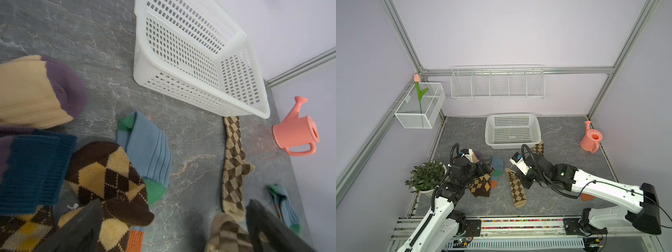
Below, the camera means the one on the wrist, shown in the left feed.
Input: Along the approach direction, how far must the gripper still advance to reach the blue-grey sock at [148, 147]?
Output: 14.0 centimetres or so.
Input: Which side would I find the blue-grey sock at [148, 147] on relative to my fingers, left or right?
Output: Left, I think.
